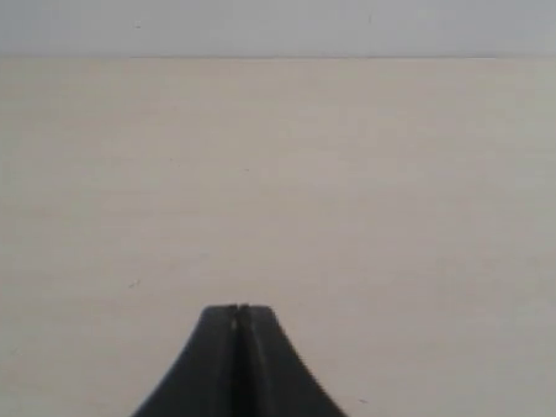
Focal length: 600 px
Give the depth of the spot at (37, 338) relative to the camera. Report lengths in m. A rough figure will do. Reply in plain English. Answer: Along the camera's viewing axis, the spot at (37, 338) is 0.34 meters out.
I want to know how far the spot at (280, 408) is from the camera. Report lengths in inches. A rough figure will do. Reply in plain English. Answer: The spot at (280, 408) lies at roughly 3 inches from the camera.
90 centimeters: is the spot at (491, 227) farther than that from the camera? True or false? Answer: False.
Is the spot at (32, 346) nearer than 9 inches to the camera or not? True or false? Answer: False.
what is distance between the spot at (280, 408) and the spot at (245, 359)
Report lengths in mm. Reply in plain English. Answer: The spot at (280, 408) and the spot at (245, 359) are 16 millimeters apart.
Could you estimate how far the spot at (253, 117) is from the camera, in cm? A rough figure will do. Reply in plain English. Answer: In this image, the depth of the spot at (253, 117) is roughly 55 centimeters.
